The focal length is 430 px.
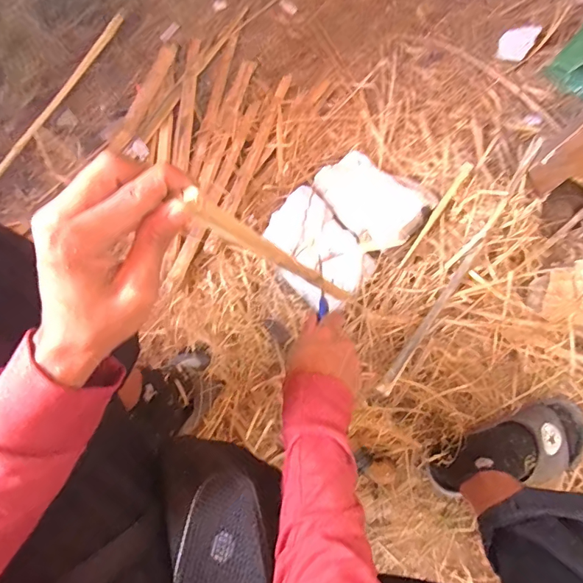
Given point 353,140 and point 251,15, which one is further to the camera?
point 251,15

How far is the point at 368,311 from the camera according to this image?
73.1 cm

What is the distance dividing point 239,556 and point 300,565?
5.7 centimetres

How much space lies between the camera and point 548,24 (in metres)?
0.972

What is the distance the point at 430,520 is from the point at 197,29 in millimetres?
1112

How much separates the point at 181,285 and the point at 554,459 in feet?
2.164

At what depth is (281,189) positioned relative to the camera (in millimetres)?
853

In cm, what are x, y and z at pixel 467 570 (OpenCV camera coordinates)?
(26.2, 41.5, 64.4)

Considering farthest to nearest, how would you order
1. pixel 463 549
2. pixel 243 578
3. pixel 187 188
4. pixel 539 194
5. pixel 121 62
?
pixel 121 62
pixel 539 194
pixel 463 549
pixel 243 578
pixel 187 188

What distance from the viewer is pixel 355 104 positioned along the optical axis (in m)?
0.893

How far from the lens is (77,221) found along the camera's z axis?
0.228m

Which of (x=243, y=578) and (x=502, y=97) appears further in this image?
(x=502, y=97)

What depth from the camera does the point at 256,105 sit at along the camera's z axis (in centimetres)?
92.1

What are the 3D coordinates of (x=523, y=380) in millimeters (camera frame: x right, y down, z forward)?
(386, 147, 717)

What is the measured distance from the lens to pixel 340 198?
79.6 centimetres

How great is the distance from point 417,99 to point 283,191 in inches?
14.41

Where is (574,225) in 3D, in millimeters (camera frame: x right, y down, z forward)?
(555, -129, 846)

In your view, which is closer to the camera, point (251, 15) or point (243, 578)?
point (243, 578)

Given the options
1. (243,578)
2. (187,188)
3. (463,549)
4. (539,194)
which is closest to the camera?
(187,188)

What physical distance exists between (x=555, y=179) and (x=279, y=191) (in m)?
0.484

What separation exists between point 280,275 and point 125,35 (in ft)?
2.327

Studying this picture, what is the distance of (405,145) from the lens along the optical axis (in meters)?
0.883

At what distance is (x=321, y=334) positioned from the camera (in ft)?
1.518
